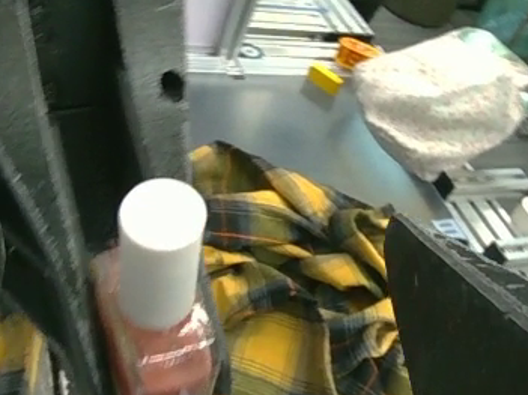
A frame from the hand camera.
Q1. Someone sees this photo reflected in a mirror. Which half, right or left, should they look at to find the small polish bottle at (x=158, y=328)?
A1. right

Q2. If the robot was trying to centre the white cap at (x=163, y=205), did its aim overshoot to the left?
A2. no

Q3. From the camera's own point of view, is the small polish bottle at (x=158, y=328) toward its right or left?
A3. left

